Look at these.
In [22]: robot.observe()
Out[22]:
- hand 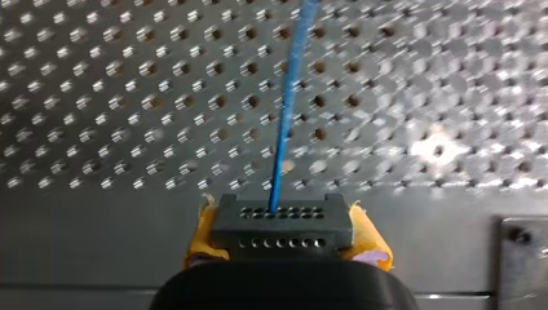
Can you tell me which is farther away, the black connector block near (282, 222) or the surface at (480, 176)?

surface at (480, 176)

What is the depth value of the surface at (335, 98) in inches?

9.1

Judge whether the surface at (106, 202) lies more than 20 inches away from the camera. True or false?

false

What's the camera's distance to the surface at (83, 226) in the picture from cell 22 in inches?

9.7

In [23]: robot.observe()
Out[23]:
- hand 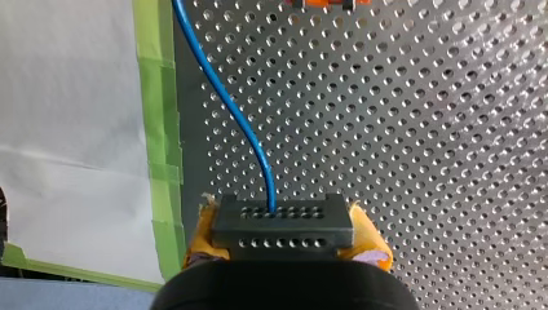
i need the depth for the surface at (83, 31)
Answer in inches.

15.8

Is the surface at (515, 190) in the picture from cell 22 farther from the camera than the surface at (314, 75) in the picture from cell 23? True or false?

false

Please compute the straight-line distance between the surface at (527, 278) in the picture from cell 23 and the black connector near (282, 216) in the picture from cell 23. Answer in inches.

17.4

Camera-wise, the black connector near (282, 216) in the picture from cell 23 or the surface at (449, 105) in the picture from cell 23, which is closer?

black connector near (282, 216) in the picture from cell 23

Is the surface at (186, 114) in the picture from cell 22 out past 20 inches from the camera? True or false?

false

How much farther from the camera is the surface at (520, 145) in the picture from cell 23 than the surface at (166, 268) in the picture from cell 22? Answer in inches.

4.8

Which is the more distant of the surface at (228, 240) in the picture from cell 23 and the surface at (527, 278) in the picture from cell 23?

surface at (527, 278) in the picture from cell 23

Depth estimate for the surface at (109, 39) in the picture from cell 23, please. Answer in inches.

15.8

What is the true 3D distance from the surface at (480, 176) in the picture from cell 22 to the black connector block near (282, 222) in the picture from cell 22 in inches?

6.5

